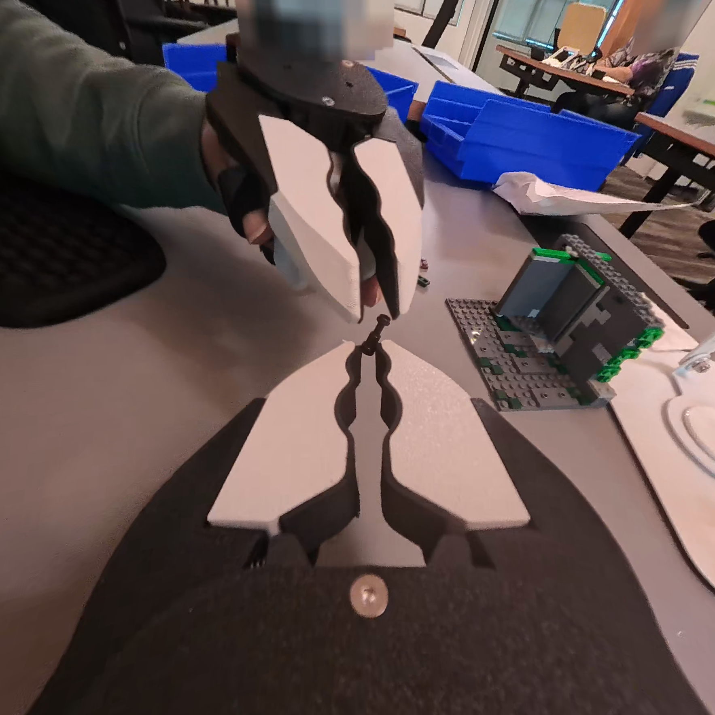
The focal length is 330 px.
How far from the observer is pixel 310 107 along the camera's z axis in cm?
14.9

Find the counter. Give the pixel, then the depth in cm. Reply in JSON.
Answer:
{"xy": [191, 356], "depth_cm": 22.4}

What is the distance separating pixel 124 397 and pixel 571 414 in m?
0.307

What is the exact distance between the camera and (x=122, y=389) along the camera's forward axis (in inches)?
7.83

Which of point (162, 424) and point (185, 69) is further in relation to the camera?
point (185, 69)

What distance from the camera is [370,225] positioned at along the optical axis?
0.144m

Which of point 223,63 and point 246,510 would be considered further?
point 223,63

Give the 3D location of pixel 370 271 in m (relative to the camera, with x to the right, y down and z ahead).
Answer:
(0.007, -0.045, 0.171)

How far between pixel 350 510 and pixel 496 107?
0.566m

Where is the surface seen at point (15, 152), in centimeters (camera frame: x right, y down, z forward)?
(-25.7, -15.4, 26.0)

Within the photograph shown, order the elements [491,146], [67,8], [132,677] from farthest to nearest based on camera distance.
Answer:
[67,8], [491,146], [132,677]

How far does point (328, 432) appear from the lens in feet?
0.274

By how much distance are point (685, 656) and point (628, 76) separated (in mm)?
4091

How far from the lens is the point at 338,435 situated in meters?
0.082

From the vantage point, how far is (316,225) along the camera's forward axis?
0.124m

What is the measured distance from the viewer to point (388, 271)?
136 mm

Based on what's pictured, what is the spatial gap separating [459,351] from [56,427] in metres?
0.268

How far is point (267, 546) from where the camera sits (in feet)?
0.200
